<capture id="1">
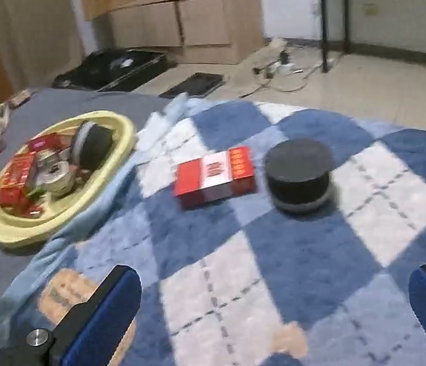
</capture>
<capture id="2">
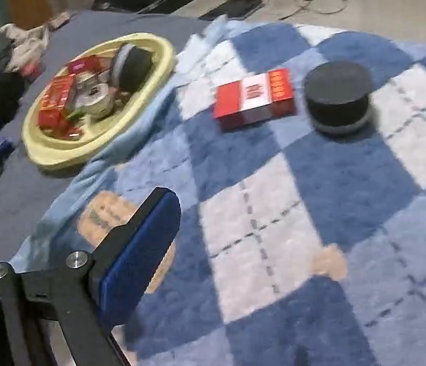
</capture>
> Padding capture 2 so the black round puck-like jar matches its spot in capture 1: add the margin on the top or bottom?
top
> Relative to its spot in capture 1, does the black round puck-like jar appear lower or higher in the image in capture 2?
higher
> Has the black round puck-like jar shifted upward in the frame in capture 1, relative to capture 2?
no
